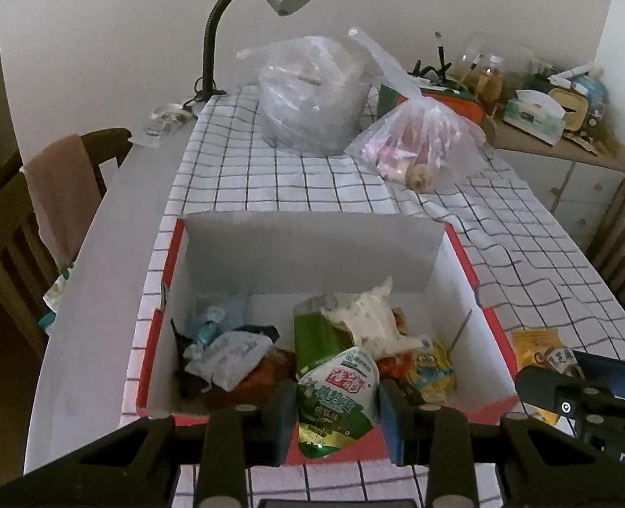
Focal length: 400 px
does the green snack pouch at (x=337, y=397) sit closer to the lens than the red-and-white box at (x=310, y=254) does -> Yep
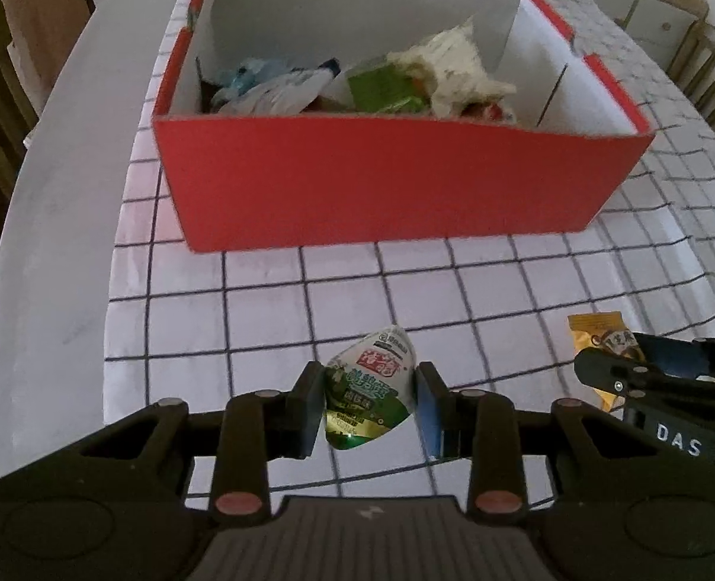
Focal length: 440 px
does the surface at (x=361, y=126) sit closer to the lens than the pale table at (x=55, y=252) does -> Yep
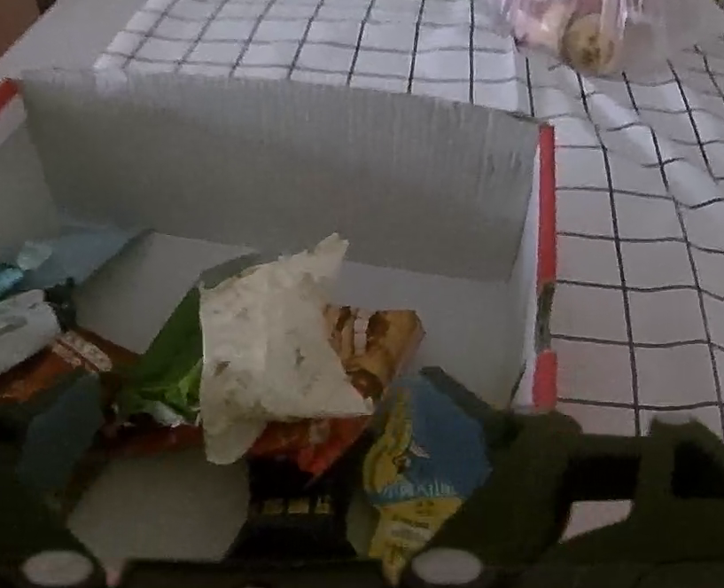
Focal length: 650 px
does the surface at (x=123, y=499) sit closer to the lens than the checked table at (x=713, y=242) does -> Yep
